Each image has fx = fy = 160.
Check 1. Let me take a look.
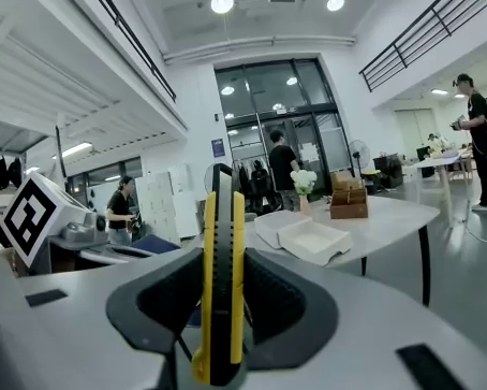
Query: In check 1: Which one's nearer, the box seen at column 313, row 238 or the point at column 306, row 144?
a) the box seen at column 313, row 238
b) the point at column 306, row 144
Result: a) the box seen at column 313, row 238
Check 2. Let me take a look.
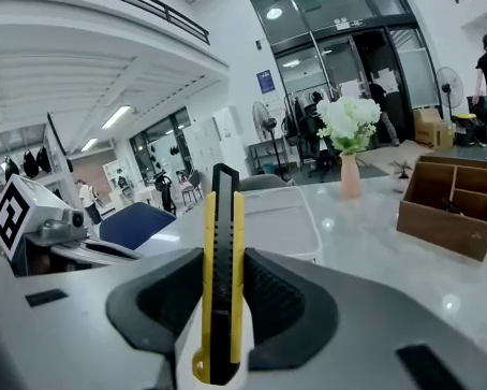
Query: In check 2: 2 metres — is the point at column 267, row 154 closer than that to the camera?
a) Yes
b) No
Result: b) No
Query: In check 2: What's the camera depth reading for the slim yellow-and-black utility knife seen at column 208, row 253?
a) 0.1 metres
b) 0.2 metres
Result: a) 0.1 metres
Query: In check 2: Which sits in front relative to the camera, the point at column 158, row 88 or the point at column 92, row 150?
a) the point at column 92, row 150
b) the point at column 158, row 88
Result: b) the point at column 158, row 88
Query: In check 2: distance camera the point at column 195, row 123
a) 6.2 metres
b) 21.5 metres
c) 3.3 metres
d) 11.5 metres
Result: c) 3.3 metres
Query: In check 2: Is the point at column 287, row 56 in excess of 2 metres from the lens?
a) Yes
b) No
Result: a) Yes
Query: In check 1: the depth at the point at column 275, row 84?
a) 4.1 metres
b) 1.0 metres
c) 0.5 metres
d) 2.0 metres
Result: a) 4.1 metres
